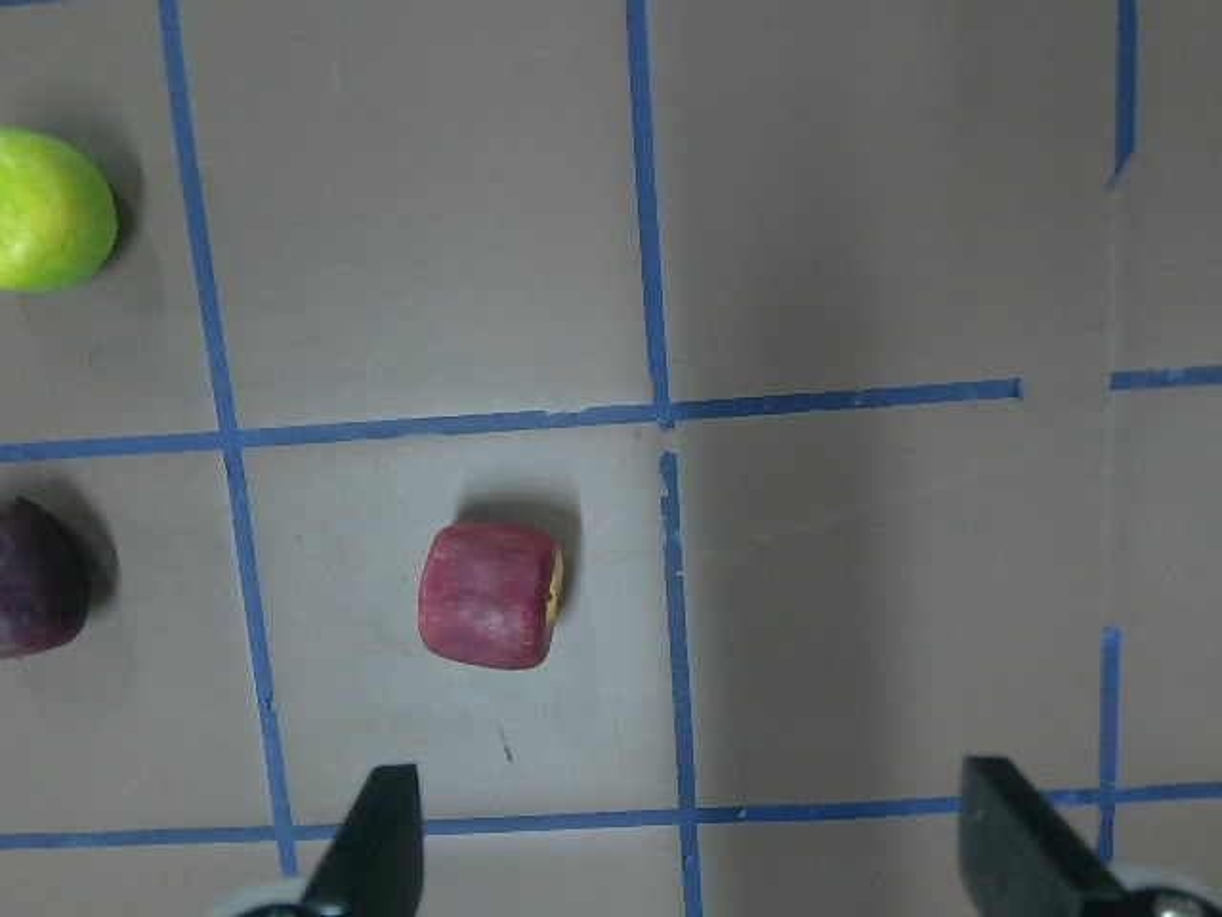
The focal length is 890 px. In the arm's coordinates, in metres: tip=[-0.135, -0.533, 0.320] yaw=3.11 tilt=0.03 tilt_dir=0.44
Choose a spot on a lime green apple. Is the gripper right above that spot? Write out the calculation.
Lime green apple: pixel (58, 201)
Going straight down, the gripper lands at: (659, 490)
Error right in the picture ≈ -0.282 m
Error up in the picture ≈ 0.154 m
Picture right, in the arm's axes = (cos(yaw), sin(yaw)) = (cos(3.11), sin(3.11)) = (-1.000, 0.032)
Picture up, in the arm's axes = (-sin(yaw), cos(yaw)) = (-0.032, -1.000)
Move = error right × picture right + error up × picture up = -0.282 × (-1.000, 0.032) + 0.154 × (-0.032, -1.000) = (0.277, -0.163) m
Goal = tip + move = (-0.135, -0.533) + (0.277, -0.163) = (0.142, -0.696) m
Length of the move = √(0.277² + (-0.163)²) = 0.321 m
Lined up (within 0.02 m)? 0.321 ≥ 0.02, so no
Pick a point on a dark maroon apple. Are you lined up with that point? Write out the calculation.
Dark maroon apple: pixel (44, 577)
Going straight down, the gripper lands at: (659, 490)
Error right in the picture ≈ -0.321 m
Error up in the picture ≈ -0.033 m
Picture right, in the arm's axes = (cos(yaw), sin(yaw)) = (cos(3.11), sin(3.11)) = (-1.000, 0.032)
Picture up, in the arm's axes = (-sin(yaw), cos(yaw)) = (-0.032, -1.000)
Move = error right × picture right + error up × picture up = -0.321 × (-1.000, 0.032) + (-0.033) × (-0.032, -1.000) = (0.322, 0.023) m
Goal = tip + move = (-0.135, -0.533) + (0.322, 0.023) = (0.187, -0.510) m
Length of the move = √(0.322² + 0.023²) = 0.323 m
Lined up (within 0.02 m)? 0.323 ≥ 0.02, so no
